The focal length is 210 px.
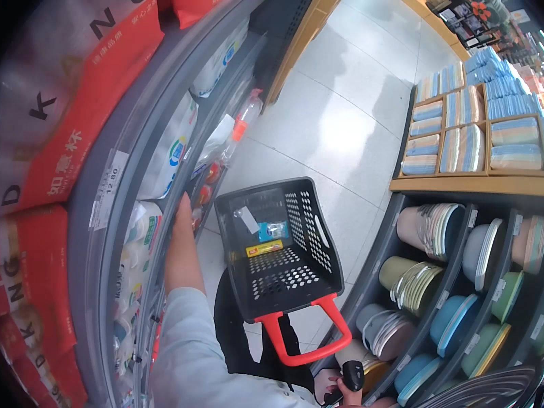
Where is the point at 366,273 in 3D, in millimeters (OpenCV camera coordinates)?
(683, 499, 1357)

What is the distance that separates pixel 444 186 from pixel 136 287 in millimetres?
1475

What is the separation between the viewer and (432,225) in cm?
94.5

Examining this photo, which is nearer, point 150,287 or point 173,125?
point 173,125

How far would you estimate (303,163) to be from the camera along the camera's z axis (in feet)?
4.38

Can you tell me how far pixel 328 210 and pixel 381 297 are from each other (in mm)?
757

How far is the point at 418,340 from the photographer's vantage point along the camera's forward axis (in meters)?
0.73

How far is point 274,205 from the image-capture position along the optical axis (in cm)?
122.9

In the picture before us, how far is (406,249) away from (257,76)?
1.39 meters

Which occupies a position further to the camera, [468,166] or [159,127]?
[468,166]

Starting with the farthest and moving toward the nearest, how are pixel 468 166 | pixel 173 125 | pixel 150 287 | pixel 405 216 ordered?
pixel 405 216 > pixel 468 166 > pixel 150 287 > pixel 173 125

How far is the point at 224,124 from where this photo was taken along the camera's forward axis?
1.708 ft

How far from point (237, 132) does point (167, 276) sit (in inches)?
30.64

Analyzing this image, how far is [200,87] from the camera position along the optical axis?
0.46m

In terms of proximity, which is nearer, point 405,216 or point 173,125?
point 173,125

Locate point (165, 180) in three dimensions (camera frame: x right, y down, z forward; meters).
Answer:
(-0.258, -0.058, 0.458)

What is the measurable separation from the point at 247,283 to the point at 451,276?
1052mm

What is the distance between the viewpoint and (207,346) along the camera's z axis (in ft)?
0.76

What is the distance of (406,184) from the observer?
124.3 centimetres

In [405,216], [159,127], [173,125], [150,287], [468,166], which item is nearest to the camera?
[159,127]

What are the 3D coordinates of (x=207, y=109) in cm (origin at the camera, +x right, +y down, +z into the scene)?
(-17.4, -25.5, 50.7)

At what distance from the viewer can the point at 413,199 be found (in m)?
1.21

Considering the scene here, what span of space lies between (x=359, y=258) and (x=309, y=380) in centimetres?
107.5
